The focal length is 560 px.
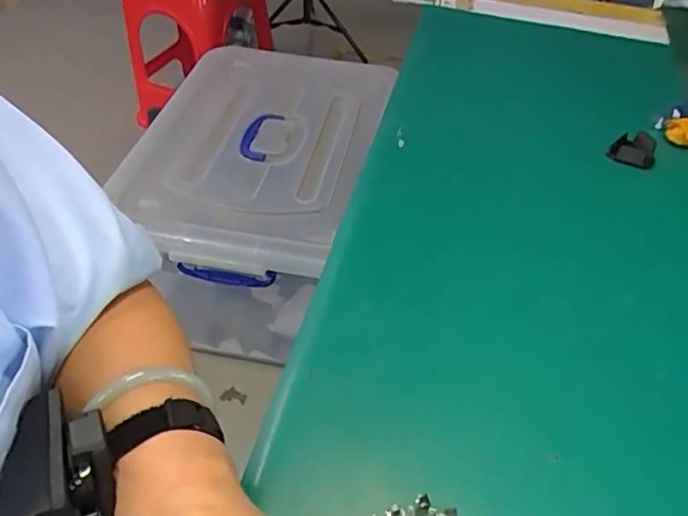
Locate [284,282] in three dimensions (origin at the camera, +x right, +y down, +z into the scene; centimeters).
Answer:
(-11.4, 4.6, 108.0)

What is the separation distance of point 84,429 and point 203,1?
1.436 m

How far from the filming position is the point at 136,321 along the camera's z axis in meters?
0.319

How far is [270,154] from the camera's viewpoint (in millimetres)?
1050

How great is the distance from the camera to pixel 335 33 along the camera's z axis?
2041 millimetres

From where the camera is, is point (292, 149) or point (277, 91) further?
point (277, 91)

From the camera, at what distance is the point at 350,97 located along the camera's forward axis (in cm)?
119.7

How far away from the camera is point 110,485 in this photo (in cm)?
24.6

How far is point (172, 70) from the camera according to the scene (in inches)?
81.75

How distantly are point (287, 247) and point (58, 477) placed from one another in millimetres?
674

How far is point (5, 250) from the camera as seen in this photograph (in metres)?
0.244

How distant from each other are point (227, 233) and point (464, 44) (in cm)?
46.5

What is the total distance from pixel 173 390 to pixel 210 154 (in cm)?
86.6

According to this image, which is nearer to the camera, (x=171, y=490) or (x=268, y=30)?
(x=171, y=490)

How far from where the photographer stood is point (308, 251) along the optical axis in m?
0.892

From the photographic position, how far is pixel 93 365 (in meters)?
0.296

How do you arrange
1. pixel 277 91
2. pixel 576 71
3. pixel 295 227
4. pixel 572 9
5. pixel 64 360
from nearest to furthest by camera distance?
pixel 64 360 → pixel 572 9 → pixel 576 71 → pixel 295 227 → pixel 277 91

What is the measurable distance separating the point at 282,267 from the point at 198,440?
0.629 meters

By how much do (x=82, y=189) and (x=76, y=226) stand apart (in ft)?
0.068

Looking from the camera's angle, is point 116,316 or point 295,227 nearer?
point 116,316

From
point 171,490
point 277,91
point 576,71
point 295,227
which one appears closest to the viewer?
point 171,490

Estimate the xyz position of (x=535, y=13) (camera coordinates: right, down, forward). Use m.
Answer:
(0.252, -0.322, 0.716)

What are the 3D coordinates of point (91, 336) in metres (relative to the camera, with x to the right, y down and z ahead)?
(-0.135, 0.042, 0.304)
